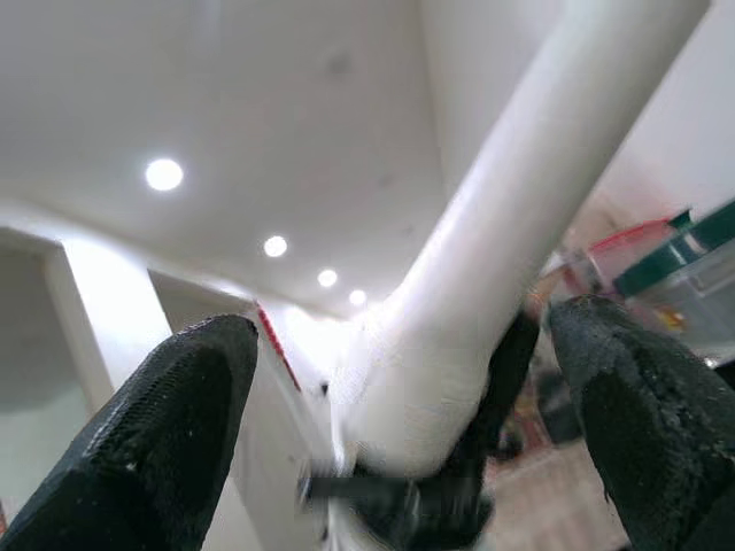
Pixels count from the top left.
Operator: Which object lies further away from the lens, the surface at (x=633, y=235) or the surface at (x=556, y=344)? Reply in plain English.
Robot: Ranking the surface at (x=633, y=235) and the surface at (x=556, y=344) by depth, the farther comes out as the surface at (x=633, y=235).
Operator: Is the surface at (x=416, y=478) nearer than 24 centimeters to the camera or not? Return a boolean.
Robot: True
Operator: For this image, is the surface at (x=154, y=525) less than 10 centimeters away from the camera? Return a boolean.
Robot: True
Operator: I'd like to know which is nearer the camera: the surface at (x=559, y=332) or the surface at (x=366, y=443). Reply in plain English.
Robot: Out of the surface at (x=559, y=332) and the surface at (x=366, y=443), closest to the camera is the surface at (x=559, y=332).
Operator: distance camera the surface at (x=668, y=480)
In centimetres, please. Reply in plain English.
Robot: Relative to the camera, the surface at (x=668, y=480) sits at a depth of 6.2 centimeters.
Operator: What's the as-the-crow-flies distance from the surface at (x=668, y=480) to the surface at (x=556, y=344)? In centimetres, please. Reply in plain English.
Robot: In the real scene, the surface at (x=668, y=480) and the surface at (x=556, y=344) are separated by 3.8 centimeters, point to point.
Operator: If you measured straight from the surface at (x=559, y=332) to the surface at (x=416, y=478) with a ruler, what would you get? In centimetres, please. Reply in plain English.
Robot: As the crow flies, the surface at (x=559, y=332) to the surface at (x=416, y=478) is 7.9 centimeters.
